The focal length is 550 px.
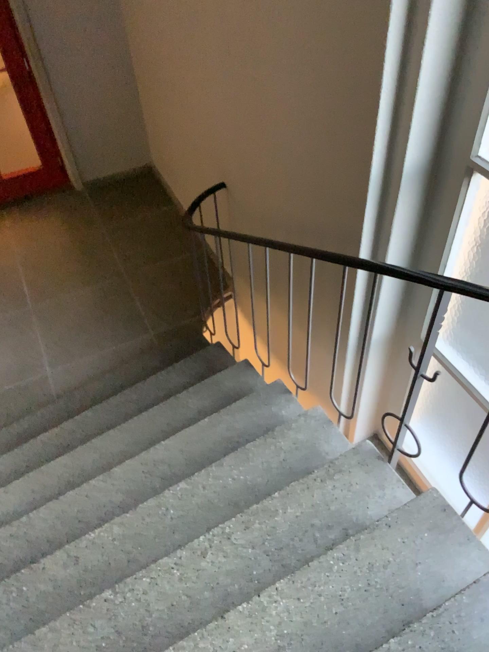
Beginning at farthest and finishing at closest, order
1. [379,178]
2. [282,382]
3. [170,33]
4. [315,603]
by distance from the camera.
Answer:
[170,33] > [282,382] > [379,178] > [315,603]

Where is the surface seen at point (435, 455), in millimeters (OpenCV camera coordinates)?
(1088, 774, 3088)

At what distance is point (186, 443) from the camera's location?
255 cm

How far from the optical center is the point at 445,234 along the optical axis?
195 centimetres

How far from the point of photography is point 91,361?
3.64 meters

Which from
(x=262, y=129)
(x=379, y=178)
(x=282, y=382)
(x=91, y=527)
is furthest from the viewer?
(x=282, y=382)

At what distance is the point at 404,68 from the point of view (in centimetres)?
161

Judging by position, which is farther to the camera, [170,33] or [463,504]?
[170,33]

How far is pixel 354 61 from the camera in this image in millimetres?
1729

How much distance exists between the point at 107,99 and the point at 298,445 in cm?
361

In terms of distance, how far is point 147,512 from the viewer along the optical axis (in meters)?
2.17

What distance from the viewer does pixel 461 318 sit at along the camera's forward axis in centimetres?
219

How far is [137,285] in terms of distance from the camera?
4.16 m

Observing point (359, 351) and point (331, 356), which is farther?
point (331, 356)

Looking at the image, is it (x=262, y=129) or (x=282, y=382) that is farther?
(x=282, y=382)

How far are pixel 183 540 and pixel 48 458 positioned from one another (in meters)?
1.10

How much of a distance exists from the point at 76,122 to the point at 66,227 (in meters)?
0.88

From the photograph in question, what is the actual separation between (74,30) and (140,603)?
4.03 meters

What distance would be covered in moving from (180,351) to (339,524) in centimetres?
189

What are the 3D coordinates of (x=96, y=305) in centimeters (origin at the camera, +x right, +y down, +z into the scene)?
(-109, -10, 404)

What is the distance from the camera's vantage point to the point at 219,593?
5.82ft

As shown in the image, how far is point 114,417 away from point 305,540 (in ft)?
4.87

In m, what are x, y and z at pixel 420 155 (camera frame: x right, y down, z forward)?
(0.59, -0.54, 1.81)
